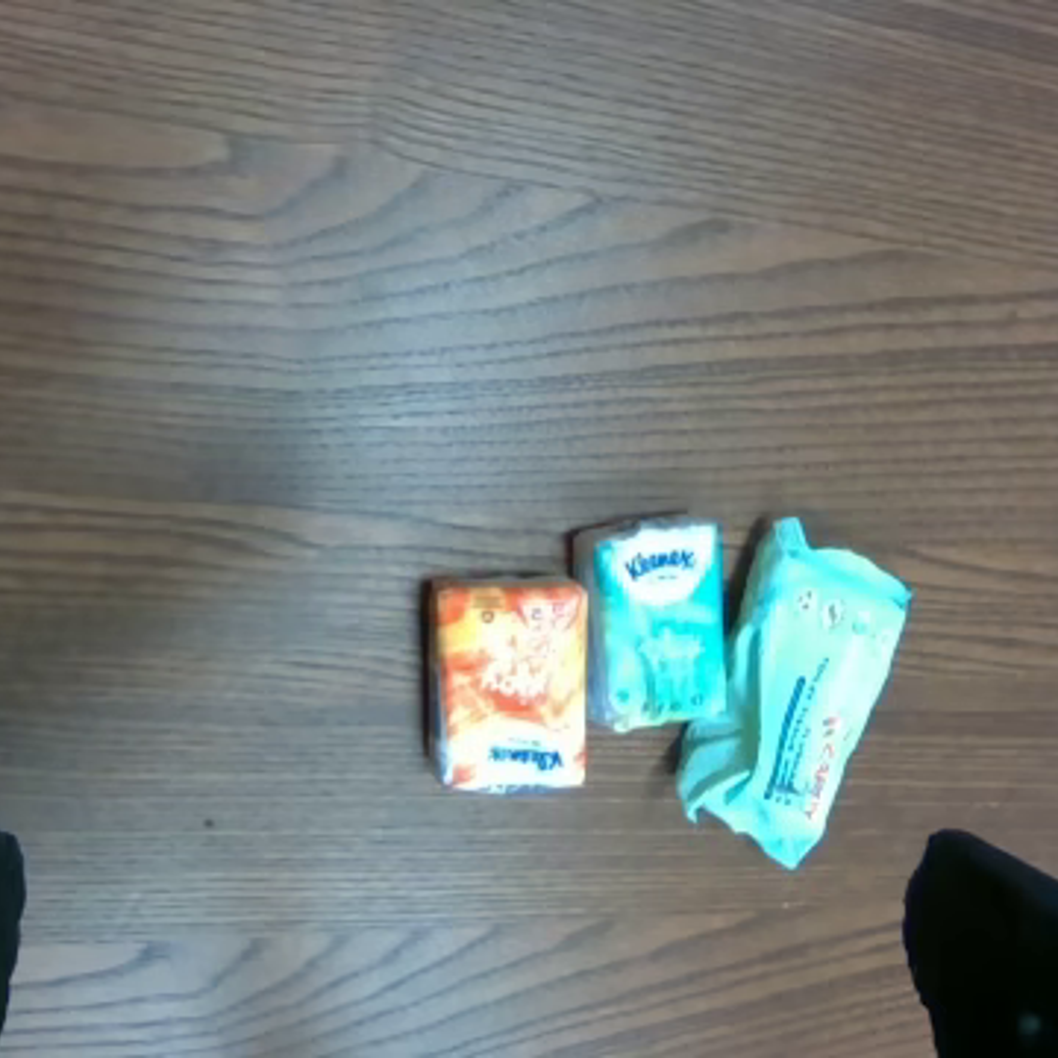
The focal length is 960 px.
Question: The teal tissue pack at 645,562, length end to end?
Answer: Roughly 7.5 centimetres at its longest.

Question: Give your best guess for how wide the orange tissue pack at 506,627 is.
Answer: Roughly 5.3 centimetres.

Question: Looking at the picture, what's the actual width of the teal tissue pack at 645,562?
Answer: Probably around 4.8 centimetres.

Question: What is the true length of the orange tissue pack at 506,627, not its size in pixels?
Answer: 7.6 centimetres end to end.

